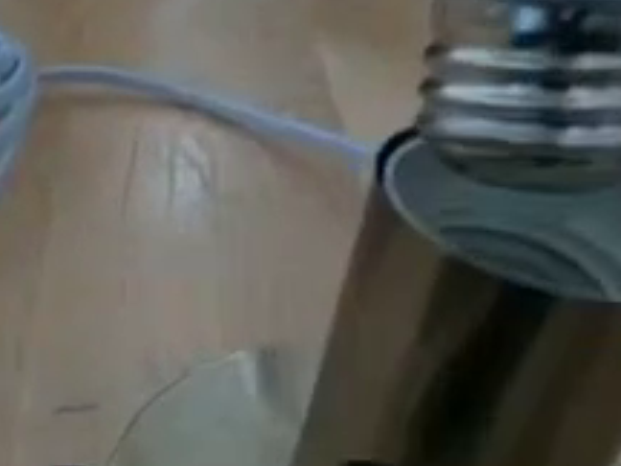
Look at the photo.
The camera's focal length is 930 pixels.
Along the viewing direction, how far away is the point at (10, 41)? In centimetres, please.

27.0 cm, roughly.

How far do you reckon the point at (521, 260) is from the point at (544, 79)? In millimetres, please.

Looks like 17 mm.

